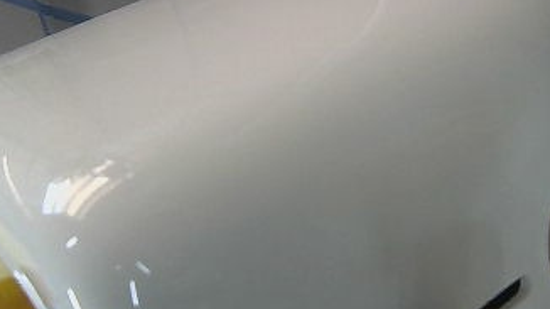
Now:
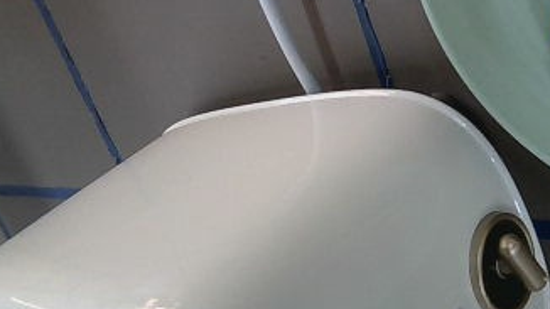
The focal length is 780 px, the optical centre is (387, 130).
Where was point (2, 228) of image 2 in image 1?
hidden
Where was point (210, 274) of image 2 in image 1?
[166, 160]
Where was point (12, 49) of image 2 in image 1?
out of view
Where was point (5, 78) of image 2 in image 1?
out of view
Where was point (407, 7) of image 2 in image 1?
out of view
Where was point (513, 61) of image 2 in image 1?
out of view
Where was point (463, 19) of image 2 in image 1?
out of view
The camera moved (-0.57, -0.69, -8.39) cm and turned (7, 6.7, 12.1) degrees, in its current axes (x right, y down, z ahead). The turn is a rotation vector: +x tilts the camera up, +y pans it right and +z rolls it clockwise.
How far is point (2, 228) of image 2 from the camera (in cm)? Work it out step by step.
Match in image 1: hidden, so can't triangulate
Depth by eye ≈ 69.9 cm
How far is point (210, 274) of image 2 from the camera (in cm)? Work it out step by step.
Match in image 1: (166, 160)
Lens distortion: small
With the camera's turn undone = (166, 160) rotated by (-7, -6.7, -12.1) degrees = (82, 318)
Disparity in x = 82 − 210 = -128 px
Pixels from centre = 82 − 387 = -305 px
Depth = (focal length × move right − pixels from centre × move ahead) / disparity = (780 × (-0.57) − (-305) × (-8.39)) / (-128) = (-444.6 − 2558.95) / (-128) = -3003.55 / (-128) = 23.5 cm
